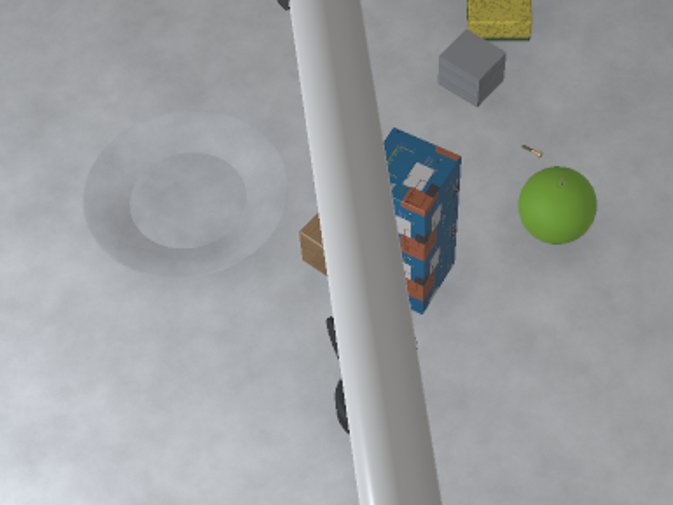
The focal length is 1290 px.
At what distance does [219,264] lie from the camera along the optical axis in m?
1.32

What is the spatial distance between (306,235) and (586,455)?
1.146 feet

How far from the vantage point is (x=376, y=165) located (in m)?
0.74

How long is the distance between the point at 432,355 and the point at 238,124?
0.35 m

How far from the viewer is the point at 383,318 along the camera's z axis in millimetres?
704

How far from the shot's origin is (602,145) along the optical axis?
1404 mm

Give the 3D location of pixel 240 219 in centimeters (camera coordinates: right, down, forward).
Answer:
(-10.1, -3.5, 136.7)

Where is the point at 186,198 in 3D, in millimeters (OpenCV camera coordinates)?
(-160, -58, 1385)

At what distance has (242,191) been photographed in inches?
54.61

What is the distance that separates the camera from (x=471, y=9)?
1.47 metres

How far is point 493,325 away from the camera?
50.77 inches

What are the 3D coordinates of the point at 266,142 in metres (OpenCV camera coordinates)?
(-0.075, -0.119, 1.401)

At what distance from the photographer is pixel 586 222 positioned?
50.97 inches

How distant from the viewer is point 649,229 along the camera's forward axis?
4.405 ft

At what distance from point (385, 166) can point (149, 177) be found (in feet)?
2.27
